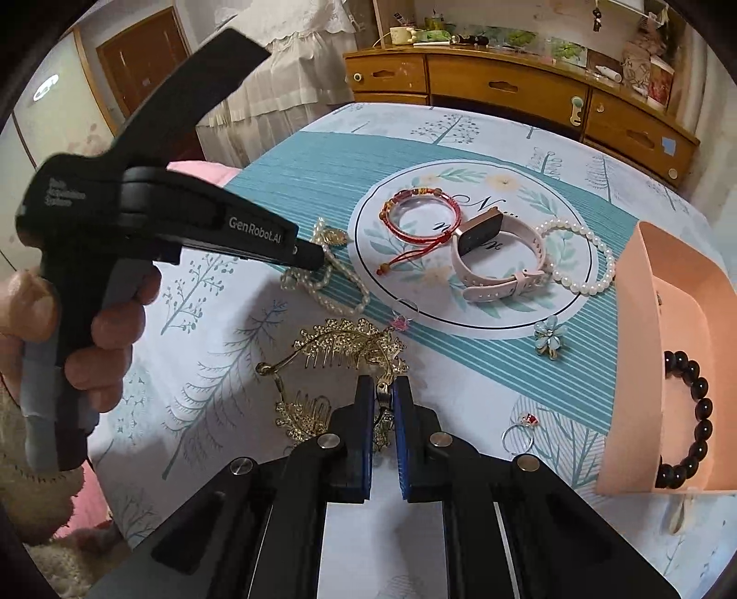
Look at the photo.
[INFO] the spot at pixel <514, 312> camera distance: 19.1 centimeters
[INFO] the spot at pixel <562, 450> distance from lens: 13.8 centimeters
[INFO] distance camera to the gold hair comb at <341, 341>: 19.7 centimeters
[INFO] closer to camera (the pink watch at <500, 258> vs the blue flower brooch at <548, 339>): the blue flower brooch
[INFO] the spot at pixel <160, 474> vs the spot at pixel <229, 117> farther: the spot at pixel <229, 117>
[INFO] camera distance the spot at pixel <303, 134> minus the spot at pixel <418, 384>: 25.8 centimeters
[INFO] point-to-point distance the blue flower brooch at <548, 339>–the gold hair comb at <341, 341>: 14.8 centimeters
